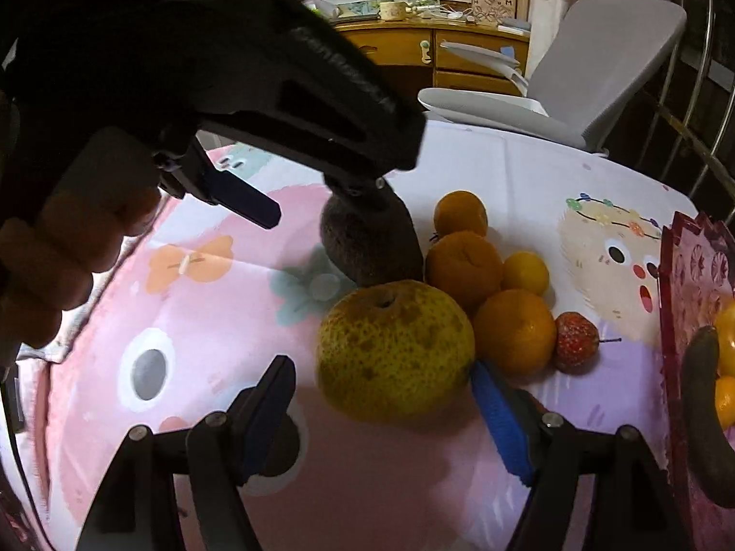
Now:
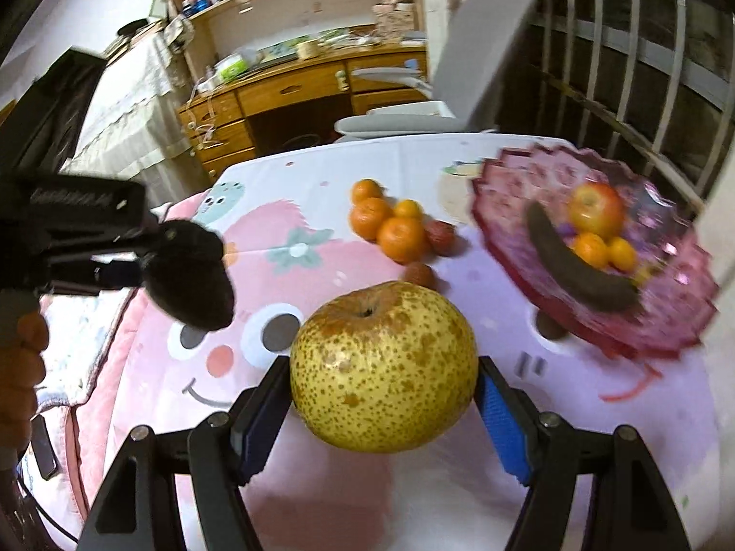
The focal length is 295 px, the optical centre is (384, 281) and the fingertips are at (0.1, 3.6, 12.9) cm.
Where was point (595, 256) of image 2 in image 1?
[728, 412]
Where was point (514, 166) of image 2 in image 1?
[685, 246]
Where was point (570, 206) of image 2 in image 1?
[718, 323]
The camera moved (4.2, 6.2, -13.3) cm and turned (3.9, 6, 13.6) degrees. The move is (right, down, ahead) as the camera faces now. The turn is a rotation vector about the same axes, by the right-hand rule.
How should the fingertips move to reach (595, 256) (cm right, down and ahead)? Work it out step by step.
In image 1: (728, 412)
Lens distortion: too large to triangulate
Depth: about 22.3 cm
Right of the camera: about 19.6 cm
Down from the camera: about -2.4 cm
Offset = (right, down, depth) - fingertips = (19.6, -2.4, 22.3) - (0.1, 3.6, 12.9) = (19.5, -6.0, 9.4) cm
Would the fingertips close on that exact spot? no
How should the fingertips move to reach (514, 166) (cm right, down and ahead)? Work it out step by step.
In image 1: (685, 246)
Lens distortion: too large to triangulate
Depth: about 27.7 cm
Right of the camera: about 13.9 cm
Down from the camera: about -12.4 cm
Offset = (right, down, depth) - fingertips = (13.9, -12.4, 27.7) - (0.1, 3.6, 12.9) = (13.8, -16.0, 14.8) cm
Would the fingertips close on that exact spot? no
